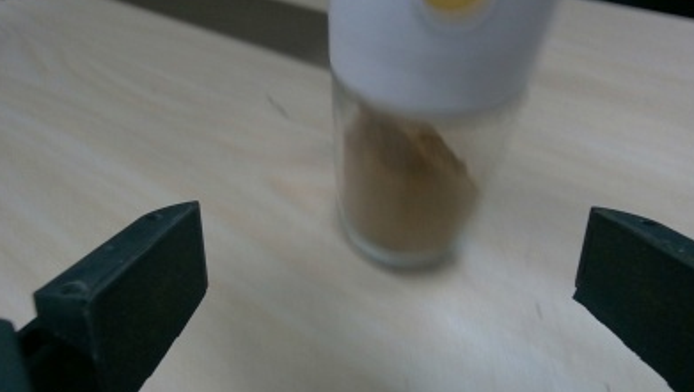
Say how far the brown spice jar at (430, 132) is from the spot at (134, 164). I need it in cm. Roughly is fine. Use a full sentence. Answer: As the crow flies, the brown spice jar at (430, 132) to the spot at (134, 164) is 17 cm.
What's the distance from my viewpoint to the brown spice jar at (430, 132)? I need it in cm. Roughly is fine. Use a full sentence. Answer: Looking through the camera, the brown spice jar at (430, 132) is about 12 cm away.
how far away is the spot at (29, 153) from the spot at (41, 125)
I need it in cm. Roughly is fine. Use a full sentence. Answer: Taking depth into account, the spot at (41, 125) and the spot at (29, 153) are 3 cm apart.
In this picture, how far from the camera is the spot at (508, 337)? I need it in cm. Roughly is fine. Use a full sentence. Answer: The spot at (508, 337) sits 15 cm from the camera.
Taking depth into account, what's the distance between the spot at (350, 376) and the spot at (16, 149)? I need it in cm. Roughly is fine. Use a full sentence. Answer: distance from the spot at (350, 376) to the spot at (16, 149) is roughly 22 cm
Could you estimate how far the spot at (370, 190) is from the camera? I need it in cm. Roughly is fine. Use a full sentence. Answer: From the viewpoint of this photo, the spot at (370, 190) is 15 cm away.
